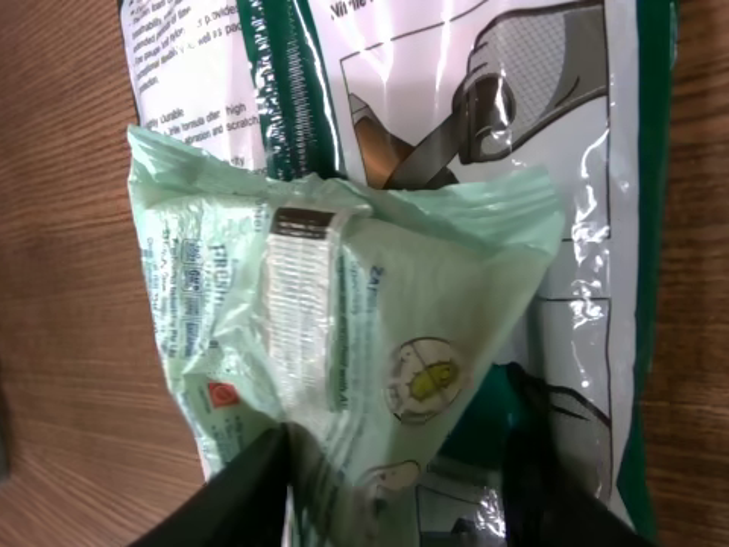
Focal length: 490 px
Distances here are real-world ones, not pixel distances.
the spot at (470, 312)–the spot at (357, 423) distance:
24 millimetres
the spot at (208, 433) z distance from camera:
97 millimetres
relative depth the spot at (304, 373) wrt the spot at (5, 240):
-175 millimetres
